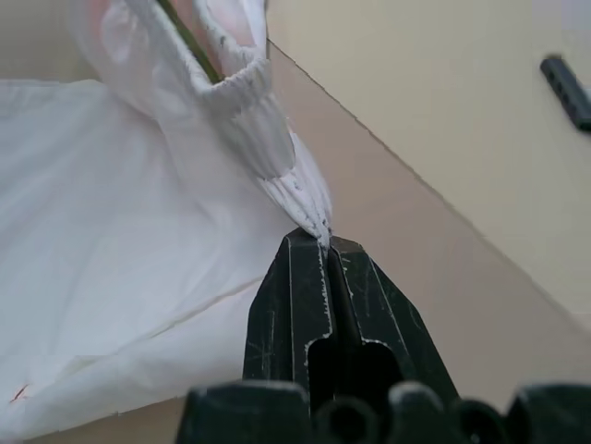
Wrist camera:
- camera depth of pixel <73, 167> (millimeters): 265
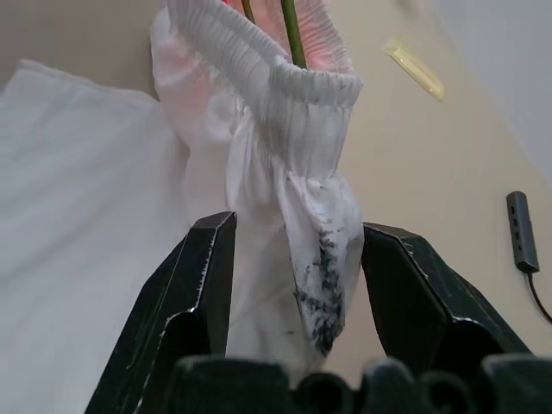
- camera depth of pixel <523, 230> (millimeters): 448
